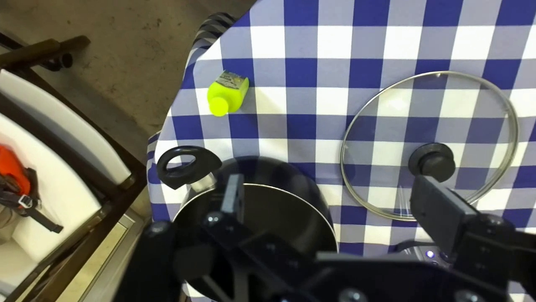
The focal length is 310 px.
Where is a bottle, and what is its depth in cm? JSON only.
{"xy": [228, 89], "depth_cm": 34.6}
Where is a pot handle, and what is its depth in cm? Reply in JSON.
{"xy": [181, 175], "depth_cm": 39.5}
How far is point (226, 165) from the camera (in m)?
0.46
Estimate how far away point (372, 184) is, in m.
0.50
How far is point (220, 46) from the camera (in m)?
0.41
